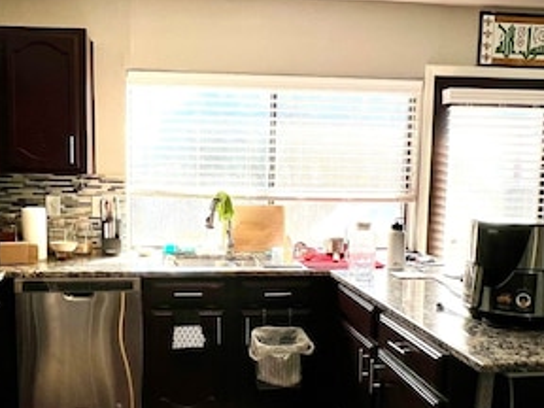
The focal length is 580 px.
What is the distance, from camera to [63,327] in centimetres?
280

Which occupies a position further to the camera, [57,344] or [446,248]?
[446,248]

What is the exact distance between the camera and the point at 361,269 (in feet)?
10.2

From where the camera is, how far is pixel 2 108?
3054 millimetres

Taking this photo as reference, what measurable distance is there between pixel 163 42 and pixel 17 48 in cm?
82

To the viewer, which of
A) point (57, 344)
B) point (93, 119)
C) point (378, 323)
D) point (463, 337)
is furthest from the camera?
point (93, 119)

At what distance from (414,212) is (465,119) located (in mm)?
658

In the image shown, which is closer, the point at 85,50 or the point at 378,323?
the point at 378,323

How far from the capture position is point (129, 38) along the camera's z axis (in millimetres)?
3436

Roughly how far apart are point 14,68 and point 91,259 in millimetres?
1088

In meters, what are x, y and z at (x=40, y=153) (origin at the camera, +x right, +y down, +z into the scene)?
(-1.25, -0.26, 3.09)

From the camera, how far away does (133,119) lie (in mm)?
3492

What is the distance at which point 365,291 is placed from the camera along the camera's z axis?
2.50 m

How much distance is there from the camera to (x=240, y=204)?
354cm

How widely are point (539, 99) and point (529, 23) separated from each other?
48 cm

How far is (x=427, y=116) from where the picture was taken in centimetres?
373

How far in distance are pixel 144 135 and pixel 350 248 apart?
1.40 meters

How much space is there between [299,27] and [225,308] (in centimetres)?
177

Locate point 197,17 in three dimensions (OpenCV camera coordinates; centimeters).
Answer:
(-45, -109, 349)

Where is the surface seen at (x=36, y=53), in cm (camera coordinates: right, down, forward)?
(-125, -79, 305)

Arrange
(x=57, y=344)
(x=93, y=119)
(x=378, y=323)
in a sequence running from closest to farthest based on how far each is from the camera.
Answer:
(x=378, y=323) → (x=57, y=344) → (x=93, y=119)

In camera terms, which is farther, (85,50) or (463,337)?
(85,50)

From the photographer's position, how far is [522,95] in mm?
3791
